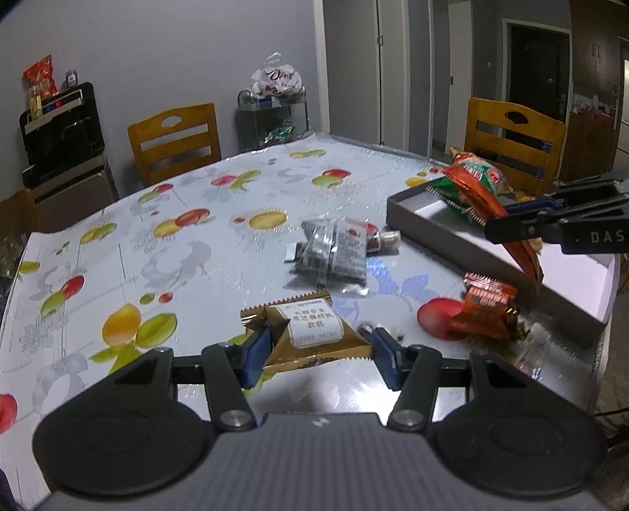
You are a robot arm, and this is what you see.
Q1. Looking at this photo, what's the depth of the small bottle at (388, 241)?
A1. 13.0 in

Q2. Looking at this photo, what's the depth of point (402, 184)?
A2. 19.8 in

Q3. Looking at this photo, what's the depth of the gold-brown snack packet at (304, 334)?
A3. 5.6 in

Q4. Looking at this photo, what's the depth of point (365, 74)?
A4. 88.9 in

Q5. Looking at this photo, what's the depth of the small orange packet at (485, 312)?
A5. 8.7 in

Q6. Looking at this photo, what's the depth of point (274, 318)?
A6. 6.0 in

